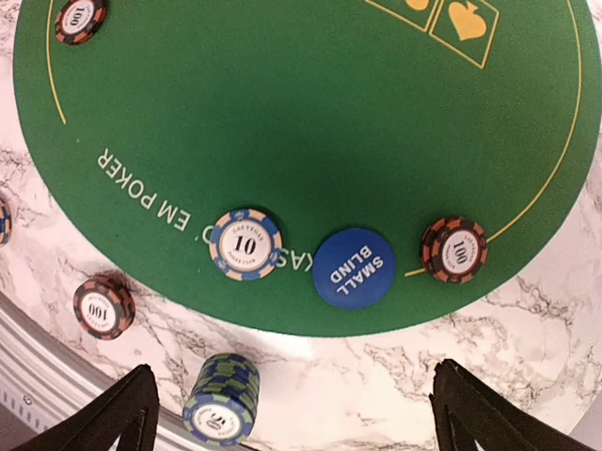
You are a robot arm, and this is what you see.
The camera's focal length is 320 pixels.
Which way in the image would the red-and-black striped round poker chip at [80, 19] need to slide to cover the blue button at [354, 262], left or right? right
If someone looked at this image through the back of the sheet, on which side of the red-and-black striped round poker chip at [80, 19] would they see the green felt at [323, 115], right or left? left
